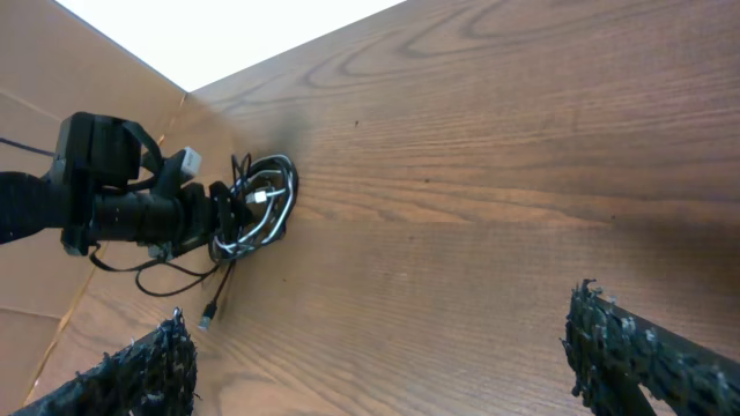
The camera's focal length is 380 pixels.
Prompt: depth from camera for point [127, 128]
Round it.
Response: 38 cm.

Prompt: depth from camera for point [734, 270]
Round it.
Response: 21 cm.

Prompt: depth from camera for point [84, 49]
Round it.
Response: 82 cm.

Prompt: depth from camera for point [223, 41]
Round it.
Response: 75 cm.

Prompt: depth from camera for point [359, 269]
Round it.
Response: 38 cm.

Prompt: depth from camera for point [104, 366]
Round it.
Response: 7 cm.

